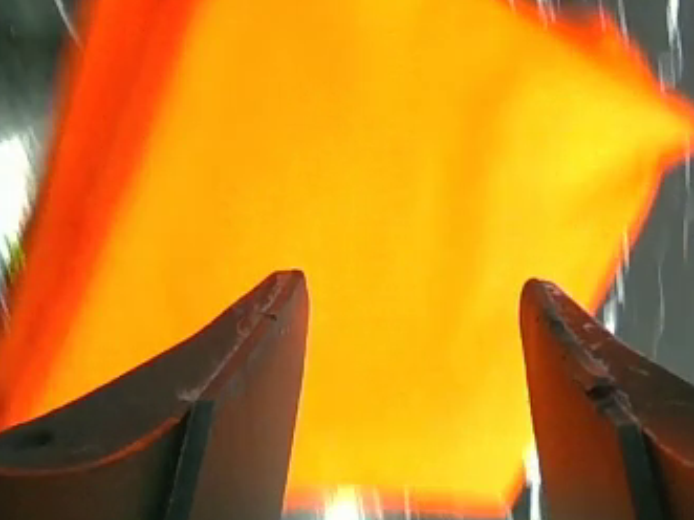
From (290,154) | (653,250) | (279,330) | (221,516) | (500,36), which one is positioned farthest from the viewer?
(653,250)

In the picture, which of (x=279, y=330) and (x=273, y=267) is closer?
(x=279, y=330)

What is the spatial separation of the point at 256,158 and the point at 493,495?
0.663 ft

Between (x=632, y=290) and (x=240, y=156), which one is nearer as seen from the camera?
(x=240, y=156)

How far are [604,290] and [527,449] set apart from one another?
9.7 centimetres

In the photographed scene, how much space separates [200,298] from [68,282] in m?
0.040

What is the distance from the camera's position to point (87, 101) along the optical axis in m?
0.241

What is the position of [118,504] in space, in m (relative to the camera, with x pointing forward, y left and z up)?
(0.063, 0.016, -0.018)

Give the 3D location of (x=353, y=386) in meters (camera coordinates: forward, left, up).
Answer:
(0.307, -0.003, -0.046)

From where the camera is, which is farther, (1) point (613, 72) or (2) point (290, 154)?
(1) point (613, 72)

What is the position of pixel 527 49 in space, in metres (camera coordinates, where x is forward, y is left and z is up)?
(0.289, -0.066, 0.077)

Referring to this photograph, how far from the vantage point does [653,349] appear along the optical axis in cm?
45.7

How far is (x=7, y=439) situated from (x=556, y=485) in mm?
75

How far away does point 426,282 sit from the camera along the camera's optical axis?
0.992ft

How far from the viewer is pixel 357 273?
28.8cm

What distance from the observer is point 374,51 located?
0.259 meters

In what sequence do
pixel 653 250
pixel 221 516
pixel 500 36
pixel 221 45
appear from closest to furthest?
pixel 221 516 < pixel 221 45 < pixel 500 36 < pixel 653 250

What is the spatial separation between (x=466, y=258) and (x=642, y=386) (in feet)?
0.714

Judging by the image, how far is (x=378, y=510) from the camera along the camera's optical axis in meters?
0.369

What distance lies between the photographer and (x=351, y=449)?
0.319 metres

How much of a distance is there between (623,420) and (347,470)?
0.817 feet

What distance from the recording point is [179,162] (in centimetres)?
24.5

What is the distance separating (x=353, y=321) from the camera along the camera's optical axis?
0.969ft
